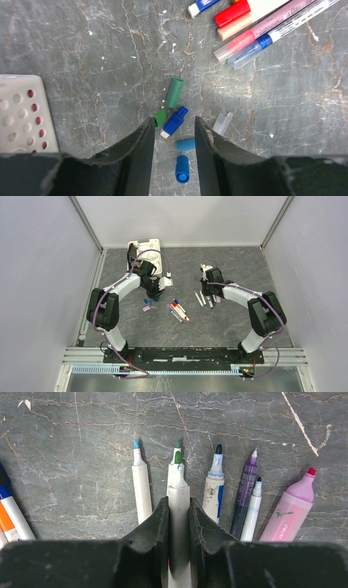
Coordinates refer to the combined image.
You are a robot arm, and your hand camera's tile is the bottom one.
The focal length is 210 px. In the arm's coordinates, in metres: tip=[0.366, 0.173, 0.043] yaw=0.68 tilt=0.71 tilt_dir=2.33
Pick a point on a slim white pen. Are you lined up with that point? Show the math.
Slim white pen: pixel (253, 506)
Where the gripper would land if it went straight down: (183, 490)
Gap right in the picture: about 0.058 m
Gap up in the picture: about -0.011 m
Picture right, in the arm's axes = (cos(yaw), sin(yaw)) = (cos(0.68), sin(0.68)) = (0.778, 0.629)
Picture up, in the arm's axes = (-sin(yaw), cos(yaw)) = (-0.629, 0.778)
Move = gap right * picture right + gap up * picture up = 0.058 * (0.778, 0.629) + (-0.011) * (-0.629, 0.778) = (0.052, 0.028) m
Target = tip + move = (0.366, 0.173) + (0.052, 0.028) = (0.418, 0.201) m
Distance to move = sqrt(0.052^2 + 0.028^2) = 0.059 m
Lined up (within 0.02 m)? 0.059 >= 0.02, so no
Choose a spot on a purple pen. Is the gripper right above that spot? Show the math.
Purple pen: pixel (246, 492)
Where the gripper would land if it went straight down: (183, 490)
Gap right in the picture: about 0.051 m
Gap up in the picture: about 0.001 m
Picture right, in the arm's axes = (cos(yaw), sin(yaw)) = (cos(0.68), sin(0.68)) = (0.778, 0.629)
Picture up, in the arm's axes = (-sin(yaw), cos(yaw)) = (-0.629, 0.778)
Move = gap right * picture right + gap up * picture up = 0.051 * (0.778, 0.629) + 0.001 * (-0.629, 0.778) = (0.039, 0.033) m
Target = tip + move = (0.366, 0.173) + (0.039, 0.033) = (0.405, 0.206) m
Distance to move = sqrt(0.039^2 + 0.033^2) = 0.051 m
Lined up (within 0.02 m)? 0.051 >= 0.02, so no
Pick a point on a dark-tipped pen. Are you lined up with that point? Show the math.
Dark-tipped pen: pixel (214, 484)
Where the gripper would land if it went straight down: (183, 490)
Gap right in the picture: about 0.025 m
Gap up in the picture: about 0.008 m
Picture right, in the arm's axes = (cos(yaw), sin(yaw)) = (cos(0.68), sin(0.68)) = (0.778, 0.629)
Picture up, in the arm's axes = (-sin(yaw), cos(yaw)) = (-0.629, 0.778)
Move = gap right * picture right + gap up * picture up = 0.025 * (0.778, 0.629) + 0.008 * (-0.629, 0.778) = (0.014, 0.022) m
Target = tip + move = (0.366, 0.173) + (0.014, 0.022) = (0.380, 0.195) m
Distance to move = sqrt(0.014^2 + 0.022^2) = 0.026 m
Lined up (within 0.02 m)? 0.026 >= 0.02, so no
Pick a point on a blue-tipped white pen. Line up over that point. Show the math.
Blue-tipped white pen: pixel (141, 490)
Where the gripper would land if it went straight down: (183, 490)
Gap right in the picture: about -0.034 m
Gap up in the picture: about 0.001 m
Picture right, in the arm's axes = (cos(yaw), sin(yaw)) = (cos(0.68), sin(0.68)) = (0.778, 0.629)
Picture up, in the arm's axes = (-sin(yaw), cos(yaw)) = (-0.629, 0.778)
Move = gap right * picture right + gap up * picture up = -0.034 * (0.778, 0.629) + 0.001 * (-0.629, 0.778) = (-0.027, -0.021) m
Target = tip + move = (0.366, 0.173) + (-0.027, -0.021) = (0.339, 0.152) m
Distance to move = sqrt((-0.027)^2 + (-0.021)^2) = 0.034 m
Already lined up (within 0.02 m)? 0.034 >= 0.02, so no
